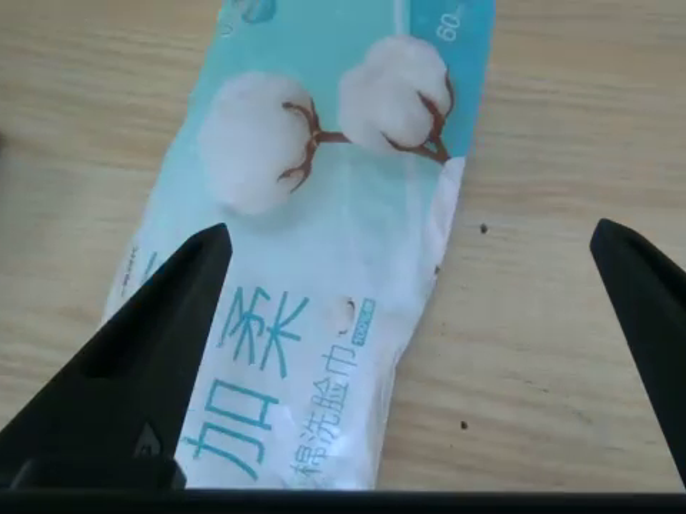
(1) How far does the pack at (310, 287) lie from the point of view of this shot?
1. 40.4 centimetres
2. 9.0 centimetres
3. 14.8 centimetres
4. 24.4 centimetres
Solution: 3.
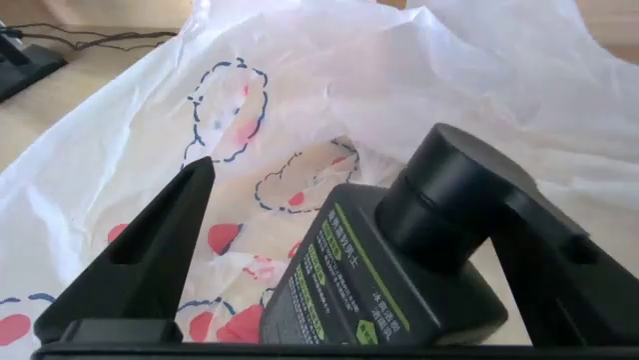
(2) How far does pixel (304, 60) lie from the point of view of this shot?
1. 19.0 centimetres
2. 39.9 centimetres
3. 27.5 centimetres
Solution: 1.
